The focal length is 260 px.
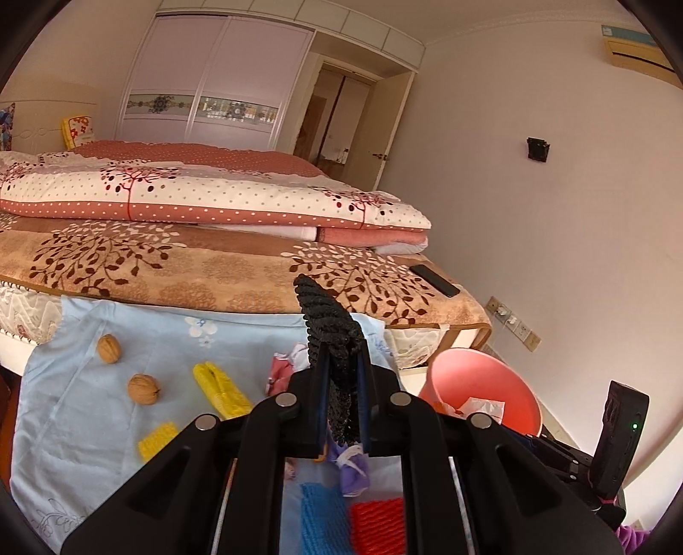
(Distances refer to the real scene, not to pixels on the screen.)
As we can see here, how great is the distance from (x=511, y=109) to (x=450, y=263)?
3.999 feet

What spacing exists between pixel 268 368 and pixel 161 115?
272.5 cm

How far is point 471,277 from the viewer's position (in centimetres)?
156.3

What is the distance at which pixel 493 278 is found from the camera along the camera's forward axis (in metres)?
1.405

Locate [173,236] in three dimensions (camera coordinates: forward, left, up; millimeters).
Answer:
(498, 379, 102)

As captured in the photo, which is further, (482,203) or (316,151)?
(316,151)

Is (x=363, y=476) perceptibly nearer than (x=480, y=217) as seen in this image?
Yes

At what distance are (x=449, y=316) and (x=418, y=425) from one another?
0.607 m

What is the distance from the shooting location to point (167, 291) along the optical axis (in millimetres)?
368

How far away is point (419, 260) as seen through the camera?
83.4 cm

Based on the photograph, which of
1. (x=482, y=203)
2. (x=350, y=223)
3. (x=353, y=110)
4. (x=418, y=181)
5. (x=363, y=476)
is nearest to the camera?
(x=363, y=476)

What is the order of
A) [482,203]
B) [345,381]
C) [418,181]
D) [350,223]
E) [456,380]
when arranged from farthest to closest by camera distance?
[418,181] > [482,203] > [350,223] > [456,380] > [345,381]

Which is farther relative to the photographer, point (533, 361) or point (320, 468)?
point (533, 361)

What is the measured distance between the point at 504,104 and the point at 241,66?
2.275 meters

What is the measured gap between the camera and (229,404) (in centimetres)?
22.0

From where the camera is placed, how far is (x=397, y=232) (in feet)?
2.502

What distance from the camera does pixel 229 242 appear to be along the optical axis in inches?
21.61

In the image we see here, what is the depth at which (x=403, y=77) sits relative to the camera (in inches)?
86.53

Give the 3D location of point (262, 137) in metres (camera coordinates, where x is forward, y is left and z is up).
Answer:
(2.167, 0.763, 1.383)

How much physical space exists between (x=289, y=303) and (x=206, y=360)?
19.5 cm

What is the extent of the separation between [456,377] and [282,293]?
357 mm

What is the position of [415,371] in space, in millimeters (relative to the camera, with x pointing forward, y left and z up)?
(705, -210, -257)

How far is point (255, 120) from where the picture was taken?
6.747 feet
